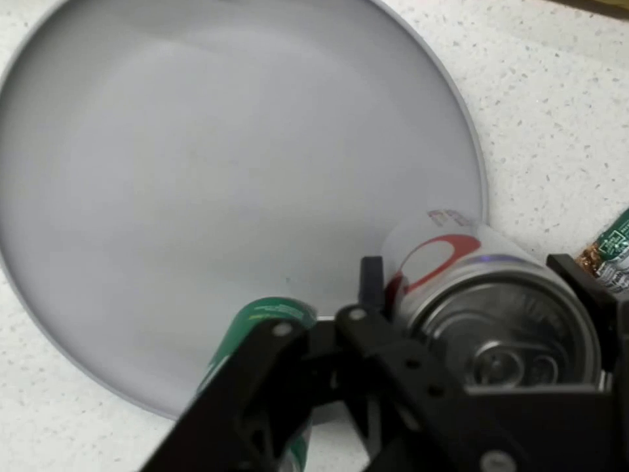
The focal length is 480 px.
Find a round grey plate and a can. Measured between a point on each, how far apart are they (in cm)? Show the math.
Round grey plate: at (225, 135), depth ~ 25.8 cm
Can: at (481, 302), depth ~ 12.7 cm
Difference in the image plane ~ 13.1 cm
Depth difference = 25.8 - 12.7 = 13.1 cm
Distance = sqrt(difference in the image plane**2 + depth difference**2) = sqrt(13.1**2 + 13.1**2) = 18.5 cm
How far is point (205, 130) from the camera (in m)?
0.258
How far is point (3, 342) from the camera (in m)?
0.293
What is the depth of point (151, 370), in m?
0.291
